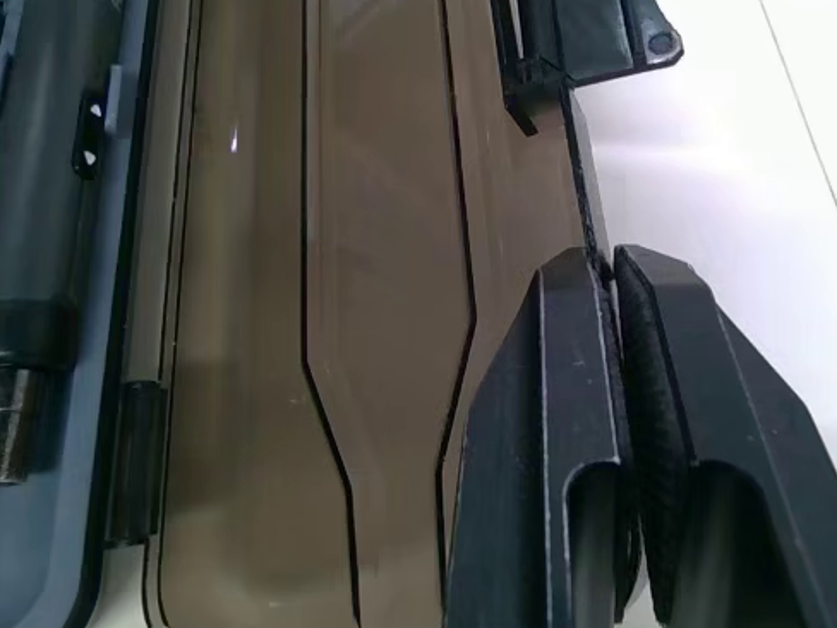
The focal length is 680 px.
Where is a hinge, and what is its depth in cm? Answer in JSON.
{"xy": [141, 440], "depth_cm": 12.9}
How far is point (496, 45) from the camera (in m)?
0.124
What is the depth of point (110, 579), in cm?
13.4
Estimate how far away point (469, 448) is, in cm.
6.2
